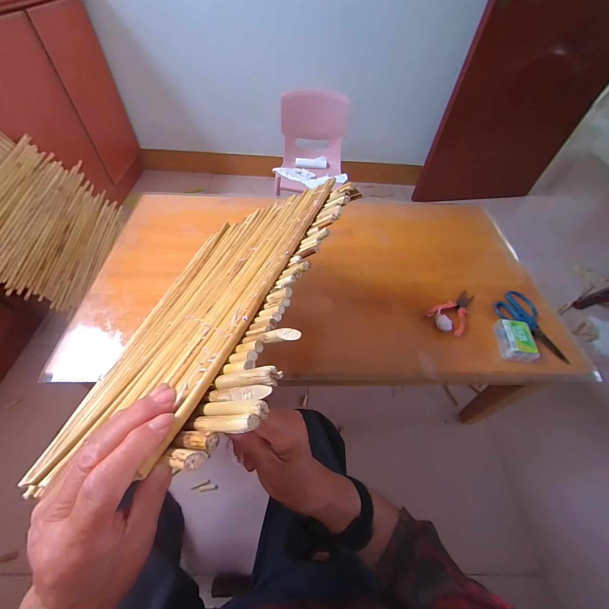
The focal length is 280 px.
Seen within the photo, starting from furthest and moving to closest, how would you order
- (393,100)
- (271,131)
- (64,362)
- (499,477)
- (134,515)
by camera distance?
(271,131), (393,100), (499,477), (64,362), (134,515)

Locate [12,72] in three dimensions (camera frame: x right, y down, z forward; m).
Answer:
(-0.869, -0.690, 0.842)

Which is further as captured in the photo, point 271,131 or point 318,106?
point 271,131

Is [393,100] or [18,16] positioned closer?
[18,16]

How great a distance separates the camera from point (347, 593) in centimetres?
29.9

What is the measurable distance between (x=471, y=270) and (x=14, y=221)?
126.6cm

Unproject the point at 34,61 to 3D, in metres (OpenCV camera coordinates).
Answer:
(-0.857, -0.774, 0.900)

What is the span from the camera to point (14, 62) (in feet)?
2.755

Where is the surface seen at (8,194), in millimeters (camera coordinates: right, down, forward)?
(-840, -313, 803)

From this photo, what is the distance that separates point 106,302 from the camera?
60.9cm

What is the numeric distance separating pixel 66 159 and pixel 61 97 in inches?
8.20

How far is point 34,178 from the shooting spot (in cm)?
86.7

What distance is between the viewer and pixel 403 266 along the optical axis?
71.3 centimetres

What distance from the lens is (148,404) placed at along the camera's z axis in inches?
6.97

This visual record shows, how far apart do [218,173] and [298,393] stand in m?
1.392

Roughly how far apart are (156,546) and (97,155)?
1425 millimetres

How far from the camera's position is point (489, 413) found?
2.532ft

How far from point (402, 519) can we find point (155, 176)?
1848mm

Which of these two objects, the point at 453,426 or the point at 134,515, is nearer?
the point at 134,515

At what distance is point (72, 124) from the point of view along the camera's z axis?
3.506ft

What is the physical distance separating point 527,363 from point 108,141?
167.6 centimetres

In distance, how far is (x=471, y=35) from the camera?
40.52 inches

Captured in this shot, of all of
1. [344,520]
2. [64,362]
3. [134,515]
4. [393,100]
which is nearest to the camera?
[134,515]
